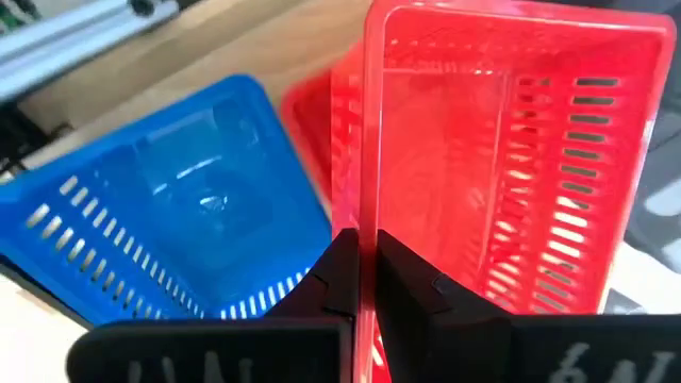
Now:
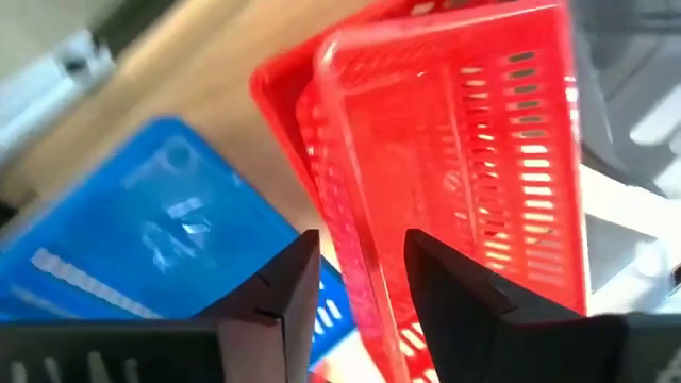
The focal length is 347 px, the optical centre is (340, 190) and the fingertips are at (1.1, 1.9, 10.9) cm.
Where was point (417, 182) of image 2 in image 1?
[438, 188]
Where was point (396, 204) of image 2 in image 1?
[407, 208]
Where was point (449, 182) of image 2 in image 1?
[473, 197]
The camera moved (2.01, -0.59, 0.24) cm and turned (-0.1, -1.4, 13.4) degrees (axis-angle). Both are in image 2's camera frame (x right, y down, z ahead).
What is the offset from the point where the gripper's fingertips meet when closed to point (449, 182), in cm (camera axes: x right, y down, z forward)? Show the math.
Same point in image 1: (473, 197)
Lens distortion: small
Corrected for the turn = (473, 197) rotated by (0.1, 1.4, -13.4) degrees = (481, 164)
Shift in x = 481 − 449 = 32 px
Pixels from centre = 481 − 340 = 141 px
Depth = (focal length × move right − pixels from centre × move ahead) ÷ shift = (347 × 2.01 − 141 × 0.24) ÷ 32 = (697.47 − 33.84) ÷ 32 = 663.63 ÷ 32 = 20.7 cm
Right of the camera = (x − centre x) × depth ÷ focal length = (449 − 340) × 20.7 ÷ 347 = 6.5 cm
Down from the camera = (y − centre y) × depth ÷ focal length = (182 − 190) × 20.7 ÷ 347 = -0.5 cm
From the fingertips = (right, down, depth) − fingertips = (6.5, -0.5, 20.7) − (1.1, 1.9, 10.9) = (5.4, -2.4, 9.8) cm
Would closing now pinch that exact spot? no
